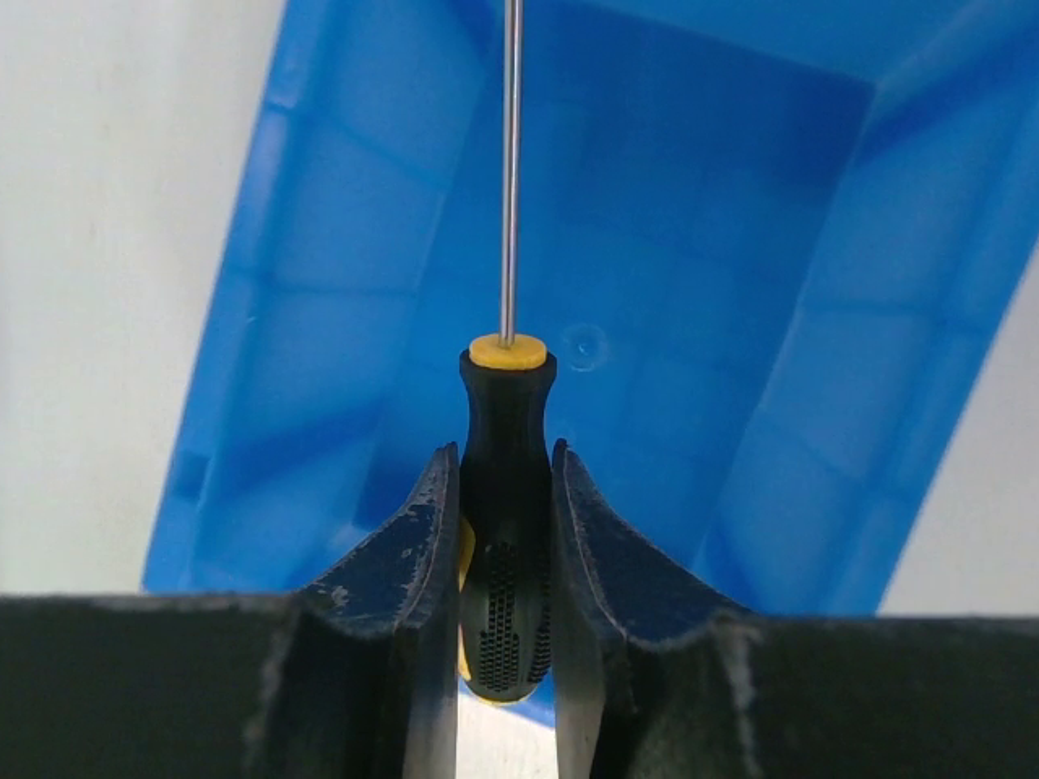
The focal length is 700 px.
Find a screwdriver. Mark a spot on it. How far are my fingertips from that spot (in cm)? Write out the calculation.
Where the fingertips would meet: pixel (508, 465), depth ~ 14.9 cm
Screwdriver: pixel (504, 361), depth ~ 12.7 cm
Ahead = object depth - fingertip depth = 12.7 - 14.9 = -2.2 cm
Right of the fingertips ~ -0.1 cm
Down from the fingertips ~ -2.1 cm
Distance = sqrt(ahead**2 + right**2 + down**2) = sqrt((-2.2)**2 + (-0.1)**2 + (-2.1)**2) = 3.0 cm
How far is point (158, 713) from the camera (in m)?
0.030
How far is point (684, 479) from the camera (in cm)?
24.9
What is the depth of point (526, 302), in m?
0.251
